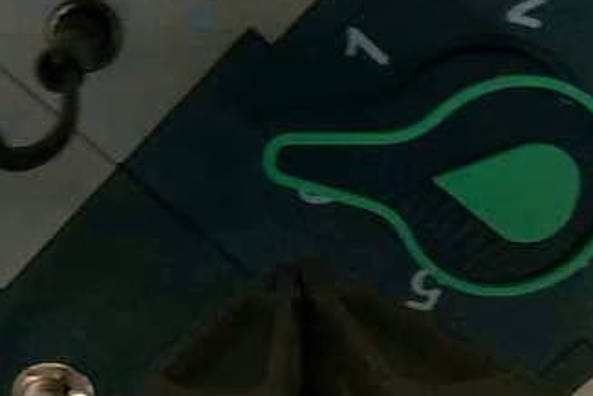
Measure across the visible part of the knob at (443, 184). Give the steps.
Actual size ≈ 3.5 cm
Edge pixels: (405, 248), (508, 75)
Size in the image = sqrt((508 - 405)^2 + (248 - 75)^2) = 201 px
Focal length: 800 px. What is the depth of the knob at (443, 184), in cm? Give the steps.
Distance from the camera = focal length * actual size / size in the image = 800 * 3.5 / 201 = 13.9 cm
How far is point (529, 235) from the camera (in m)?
0.140
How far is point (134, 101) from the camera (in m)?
0.151
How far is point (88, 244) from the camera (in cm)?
16.1
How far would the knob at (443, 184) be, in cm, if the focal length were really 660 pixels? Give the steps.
Distance from the camera = focal length * actual size / size in the image = 660 * 3.5 / 201 = 11.5 cm
